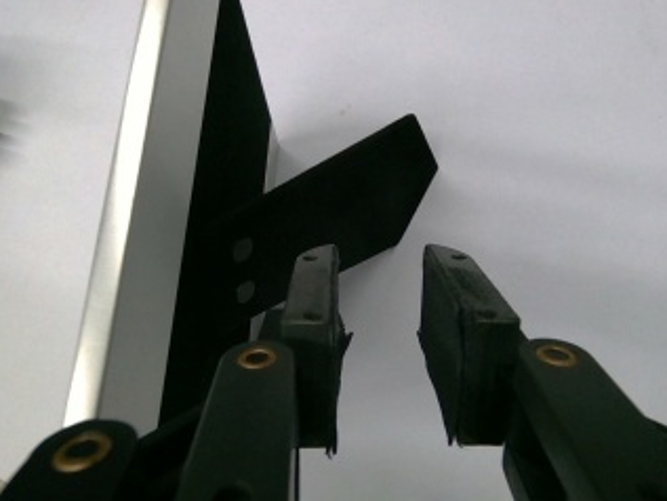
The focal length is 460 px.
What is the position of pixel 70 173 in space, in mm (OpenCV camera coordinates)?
(-170, -50, 297)

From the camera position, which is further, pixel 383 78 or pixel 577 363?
pixel 383 78

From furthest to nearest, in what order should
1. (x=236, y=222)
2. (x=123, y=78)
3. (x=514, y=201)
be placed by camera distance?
(x=123, y=78) → (x=514, y=201) → (x=236, y=222)

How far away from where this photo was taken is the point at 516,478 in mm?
70

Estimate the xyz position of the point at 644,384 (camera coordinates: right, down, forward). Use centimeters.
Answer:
(13.3, 5.7, 19.1)

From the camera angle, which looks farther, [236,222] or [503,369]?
[236,222]

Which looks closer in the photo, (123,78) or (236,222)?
(236,222)

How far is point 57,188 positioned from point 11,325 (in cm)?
8.9

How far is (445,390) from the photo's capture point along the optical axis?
0.269 ft

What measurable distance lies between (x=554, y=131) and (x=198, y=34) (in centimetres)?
18.4

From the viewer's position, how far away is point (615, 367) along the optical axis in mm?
195

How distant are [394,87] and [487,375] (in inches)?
8.46

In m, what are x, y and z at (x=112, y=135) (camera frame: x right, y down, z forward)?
(-0.142, -0.074, 0.297)

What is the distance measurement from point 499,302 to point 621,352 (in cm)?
15.8

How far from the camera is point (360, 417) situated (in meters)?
0.216

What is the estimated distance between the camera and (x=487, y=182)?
229 mm

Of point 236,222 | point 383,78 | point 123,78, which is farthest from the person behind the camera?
point 123,78

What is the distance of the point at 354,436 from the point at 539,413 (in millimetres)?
168

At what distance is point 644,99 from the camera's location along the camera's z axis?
21.9cm

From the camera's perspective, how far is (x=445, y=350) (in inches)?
3.26

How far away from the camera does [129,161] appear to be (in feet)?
0.296

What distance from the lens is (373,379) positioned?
0.717 ft

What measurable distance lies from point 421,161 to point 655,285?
0.118 meters
